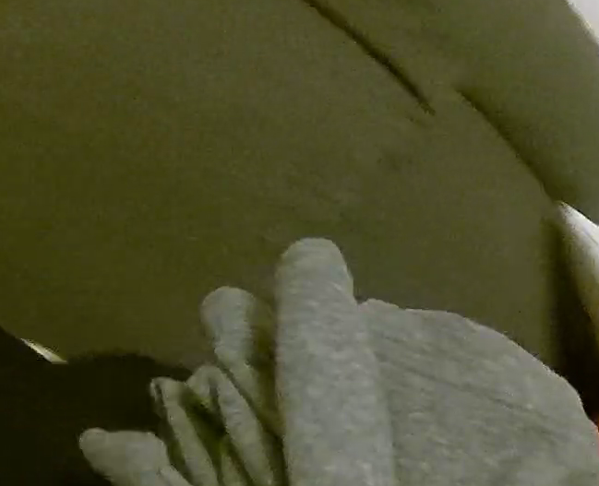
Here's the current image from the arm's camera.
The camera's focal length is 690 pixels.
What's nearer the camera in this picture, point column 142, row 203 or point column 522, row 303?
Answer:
point column 142, row 203
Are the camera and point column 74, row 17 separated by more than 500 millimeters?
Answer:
Nope.
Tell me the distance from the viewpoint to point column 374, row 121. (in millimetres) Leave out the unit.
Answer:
437
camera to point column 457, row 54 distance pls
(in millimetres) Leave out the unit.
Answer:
469
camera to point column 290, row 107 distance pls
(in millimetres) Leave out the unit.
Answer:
401
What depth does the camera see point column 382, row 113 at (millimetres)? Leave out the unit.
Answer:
441
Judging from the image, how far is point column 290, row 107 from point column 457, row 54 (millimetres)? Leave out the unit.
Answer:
143
